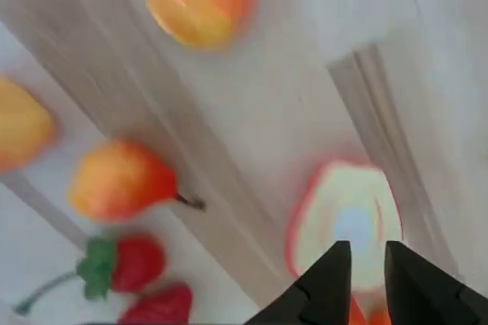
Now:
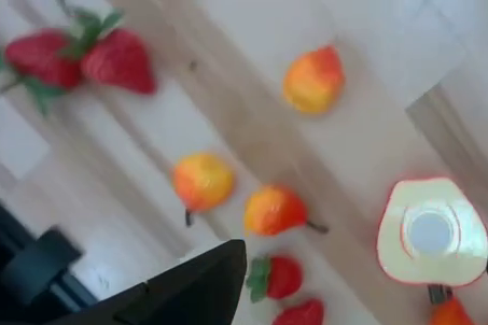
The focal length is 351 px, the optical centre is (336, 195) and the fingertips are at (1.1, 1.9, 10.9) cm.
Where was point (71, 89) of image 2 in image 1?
out of view
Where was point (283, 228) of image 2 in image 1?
[139, 208]
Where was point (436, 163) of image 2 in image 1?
[353, 140]
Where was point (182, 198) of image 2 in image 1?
out of view
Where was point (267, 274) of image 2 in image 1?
[112, 265]
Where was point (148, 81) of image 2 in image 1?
out of view
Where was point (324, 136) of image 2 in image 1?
[211, 82]
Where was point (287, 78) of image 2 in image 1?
out of view
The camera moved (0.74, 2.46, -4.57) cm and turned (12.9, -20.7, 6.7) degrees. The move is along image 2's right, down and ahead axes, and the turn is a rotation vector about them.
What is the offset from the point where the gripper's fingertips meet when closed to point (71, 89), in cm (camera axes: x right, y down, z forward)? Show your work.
Match in image 1: out of view, so can't triangulate
Depth ≈ 19.0 cm
Right of the camera ≈ -14.5 cm
Down from the camera ≈ -5.8 cm
From the fingertips = (right, down, depth) − fingertips = (-14.5, -5.8, 19.0) − (1.1, 1.9, 10.9) = (-15.6, -7.7, 8.1) cm
Between the fingers? no
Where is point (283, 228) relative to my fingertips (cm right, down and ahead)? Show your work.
Match in image 1: (139, 208)
Lens distortion: small
Without the rotation = (139, 208) rotated by (-12.9, 20.7, -6.7) degrees = (286, 298)
Parallax in y = 298 − 228 = 70 px
Pixels from centre = 298 − 195 = 103 px
Depth = (focal length × move down − pixels from centre × move ahead) / parallax = (351 × 2.46 − 103 × (-4.57)) / 70 = (863.46 − (-470.71)) / 70 = 1334.17 / 70 = 19.1 cm
Right of the camera = (x − centre x) × depth / focal length = (283 − 336) × 19.1 / 351 = -2.9 cm
Down from the camera = (y − centre y) × depth / focal length = (228 − 195) × 19.1 / 351 = 1.8 cm
From the fingertips = (right, down, depth) − fingertips = (-2.9, 1.8, 19.1) − (1.1, 1.9, 10.9) = (-4.0, -0.1, 8.2) cm
Between the fingers? no
